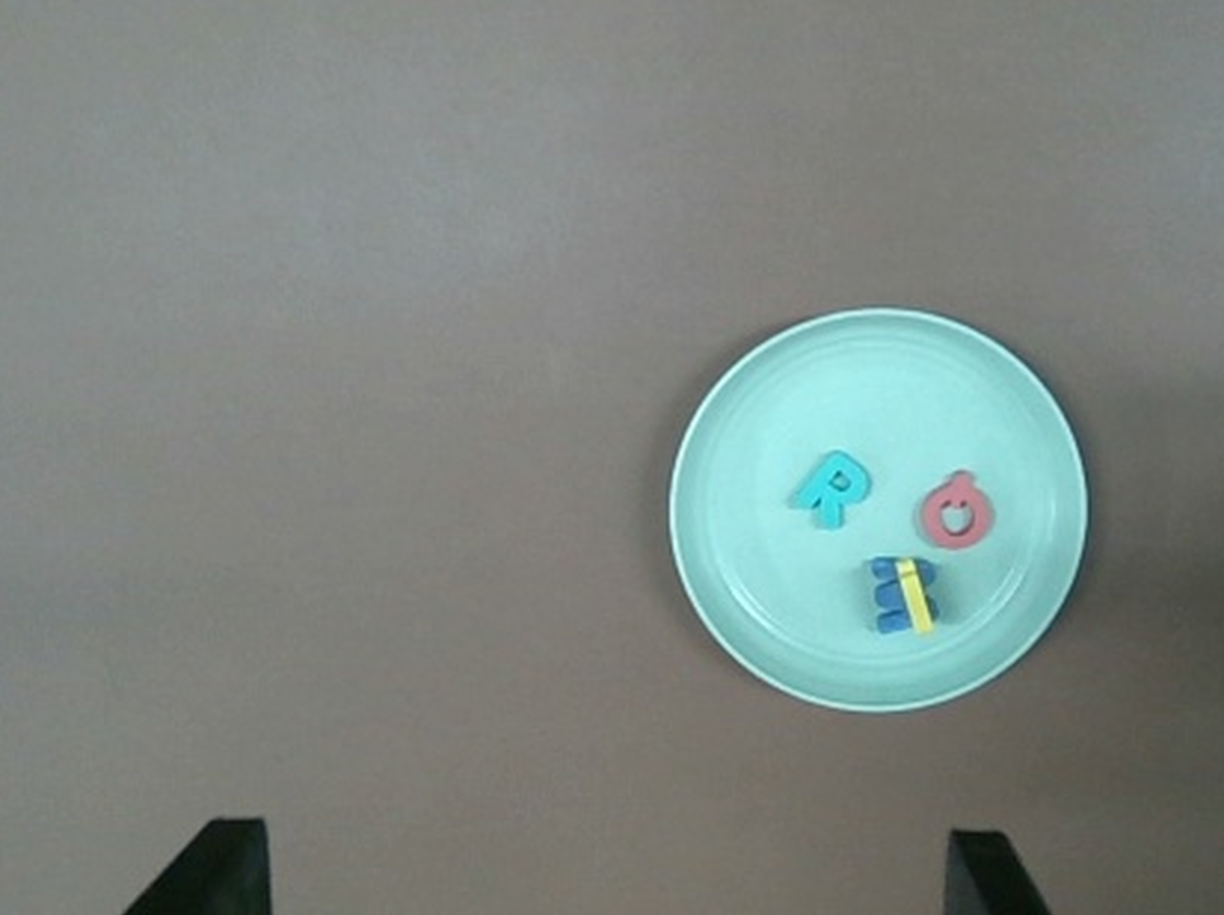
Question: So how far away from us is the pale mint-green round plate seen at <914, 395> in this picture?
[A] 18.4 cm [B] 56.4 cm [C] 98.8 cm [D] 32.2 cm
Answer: B

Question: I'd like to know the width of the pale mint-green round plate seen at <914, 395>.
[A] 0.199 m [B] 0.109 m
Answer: A

